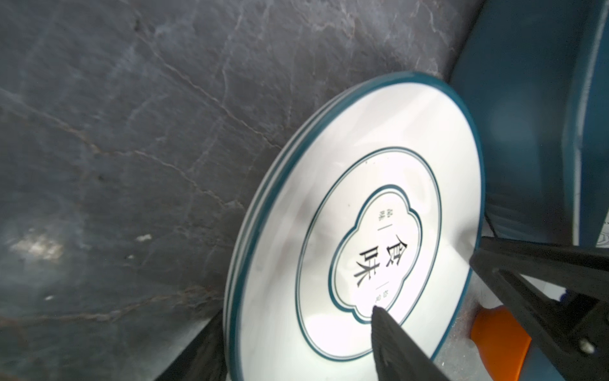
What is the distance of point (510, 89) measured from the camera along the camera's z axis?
0.12m

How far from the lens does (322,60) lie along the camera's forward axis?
0.11 meters

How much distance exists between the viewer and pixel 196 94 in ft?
0.27

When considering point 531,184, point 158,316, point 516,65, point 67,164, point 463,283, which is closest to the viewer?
point 67,164

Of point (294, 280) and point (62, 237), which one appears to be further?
point (294, 280)

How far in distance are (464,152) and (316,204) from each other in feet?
0.38

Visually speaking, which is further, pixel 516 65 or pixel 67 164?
pixel 516 65

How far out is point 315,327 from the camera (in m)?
0.11

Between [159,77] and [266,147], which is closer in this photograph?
[159,77]

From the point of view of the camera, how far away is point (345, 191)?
0.11 metres

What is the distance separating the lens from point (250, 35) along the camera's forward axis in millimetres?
89

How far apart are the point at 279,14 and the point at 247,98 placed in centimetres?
3.7

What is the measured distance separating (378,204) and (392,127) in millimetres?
40

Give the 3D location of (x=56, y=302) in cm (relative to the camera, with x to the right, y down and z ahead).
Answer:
(-8.3, 3.5, 7.0)

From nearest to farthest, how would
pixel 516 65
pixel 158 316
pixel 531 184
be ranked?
1. pixel 158 316
2. pixel 516 65
3. pixel 531 184

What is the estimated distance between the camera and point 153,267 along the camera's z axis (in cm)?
8.3

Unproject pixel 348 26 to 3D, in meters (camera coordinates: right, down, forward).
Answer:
(0.023, -0.080, 0.113)

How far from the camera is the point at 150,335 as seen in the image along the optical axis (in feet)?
0.28

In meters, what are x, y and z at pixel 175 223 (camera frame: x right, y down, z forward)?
(-0.052, 0.012, 0.085)

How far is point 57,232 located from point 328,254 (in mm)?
102

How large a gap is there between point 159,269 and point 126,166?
0.128ft

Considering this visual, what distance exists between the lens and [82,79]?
66 millimetres

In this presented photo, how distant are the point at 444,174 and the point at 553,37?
0.08 metres
